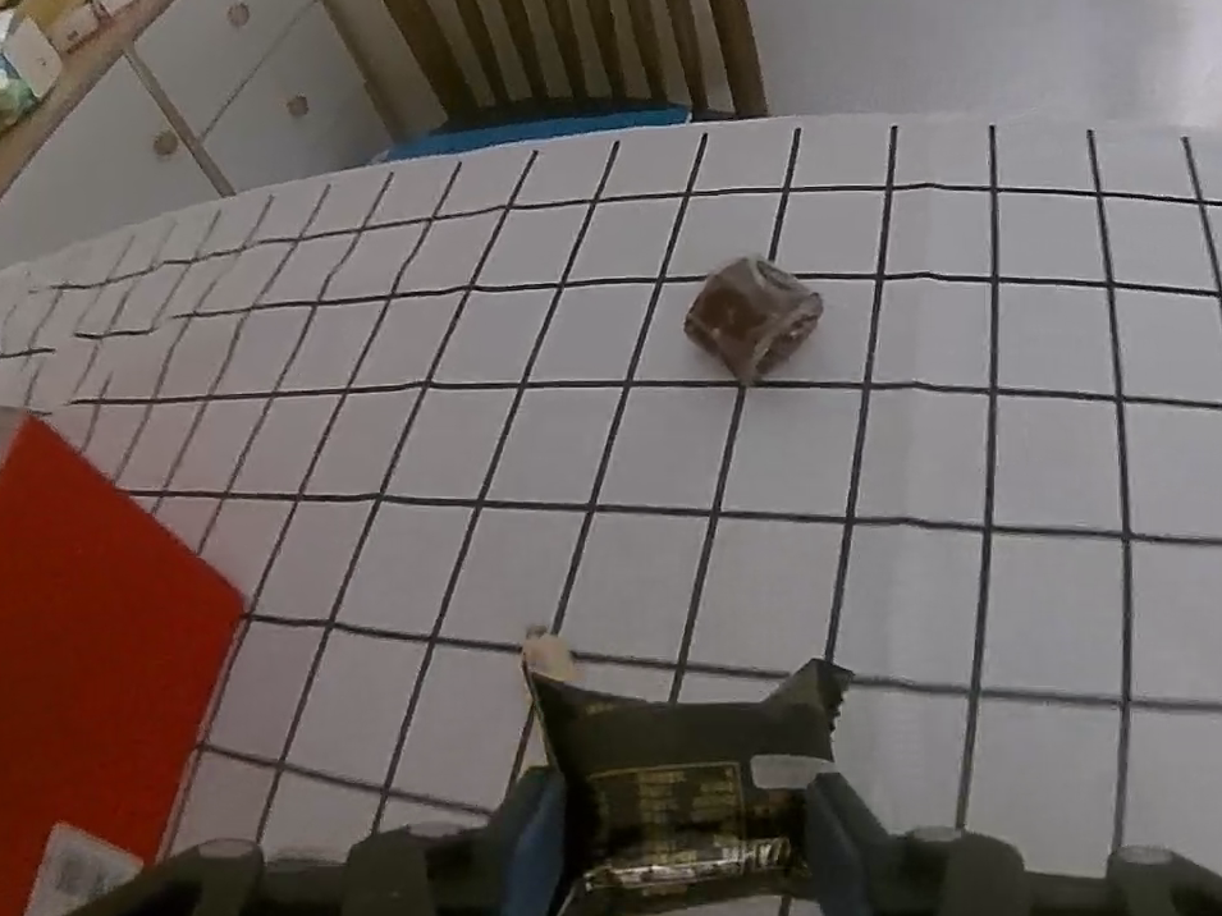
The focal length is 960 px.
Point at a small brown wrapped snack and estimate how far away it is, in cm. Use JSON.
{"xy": [753, 320], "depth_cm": 26.1}
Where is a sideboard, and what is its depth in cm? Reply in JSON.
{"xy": [108, 69], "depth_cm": 62.5}
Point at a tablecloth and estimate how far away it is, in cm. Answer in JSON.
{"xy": [1220, 490], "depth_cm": 22.4}
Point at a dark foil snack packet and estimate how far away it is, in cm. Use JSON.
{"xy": [689, 793], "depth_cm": 13.3}
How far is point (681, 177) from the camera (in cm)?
33.5
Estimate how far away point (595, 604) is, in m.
0.254
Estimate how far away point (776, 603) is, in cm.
24.1
